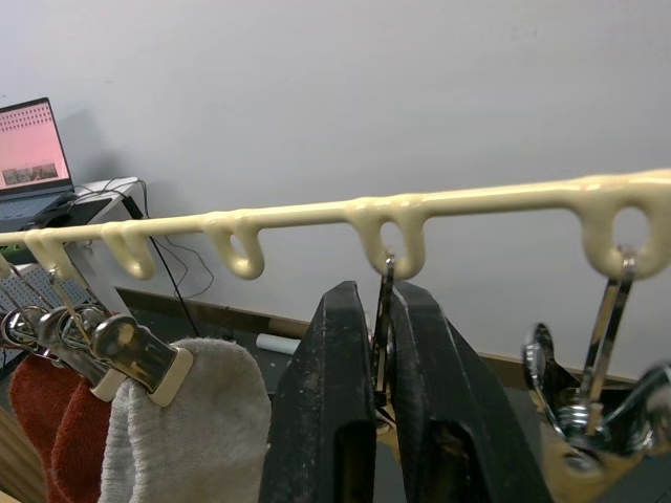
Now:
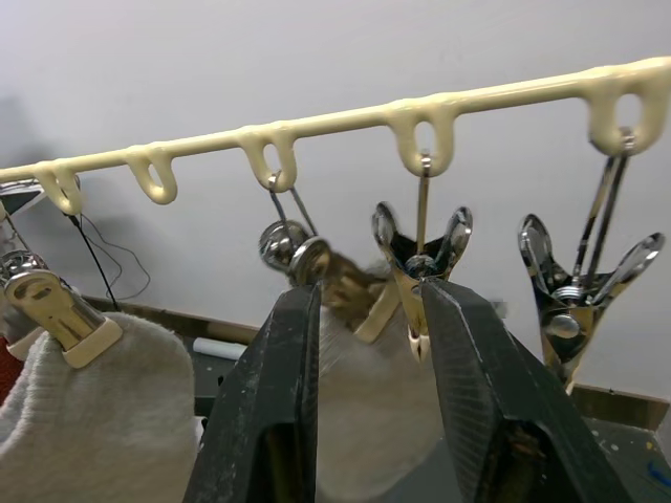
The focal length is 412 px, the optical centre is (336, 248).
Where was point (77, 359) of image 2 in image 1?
[163, 399]
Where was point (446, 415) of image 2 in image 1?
on the gripper
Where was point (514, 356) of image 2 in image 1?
on the gripper
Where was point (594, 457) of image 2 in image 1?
on the gripper
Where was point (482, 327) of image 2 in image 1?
on the gripper
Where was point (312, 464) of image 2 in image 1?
on the gripper
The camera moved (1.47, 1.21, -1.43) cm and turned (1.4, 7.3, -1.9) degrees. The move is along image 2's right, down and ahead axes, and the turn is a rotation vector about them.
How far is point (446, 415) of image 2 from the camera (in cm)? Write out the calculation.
In image 1: it moves with the camera, so can't triangulate
Depth by eye ≈ 8.3 cm
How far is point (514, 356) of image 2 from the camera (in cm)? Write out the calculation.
In image 1: it moves with the camera, so can't triangulate
Depth by eye ≈ 7.0 cm
